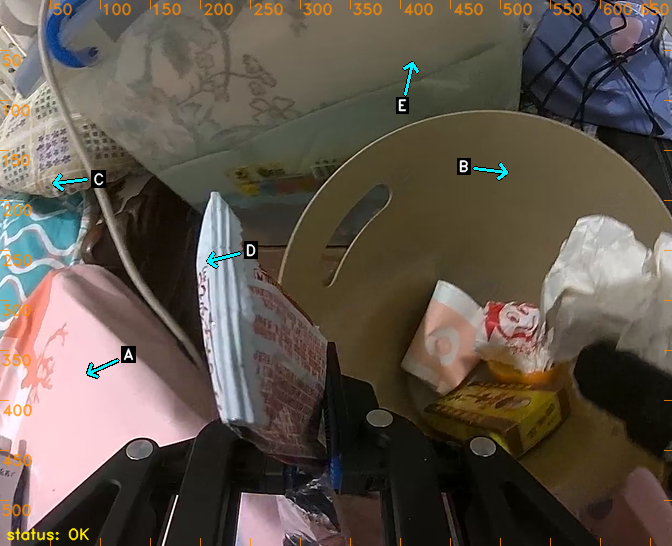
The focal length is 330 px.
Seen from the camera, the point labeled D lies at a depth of 6.4 centimeters.
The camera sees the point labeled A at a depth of 17.4 centimeters.
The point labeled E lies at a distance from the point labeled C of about 40.8 centimeters.
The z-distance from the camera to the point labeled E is 17.3 centimeters.
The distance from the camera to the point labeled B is 19.4 centimeters.
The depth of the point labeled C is 28.8 centimeters.
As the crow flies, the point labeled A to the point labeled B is 31.4 centimeters.
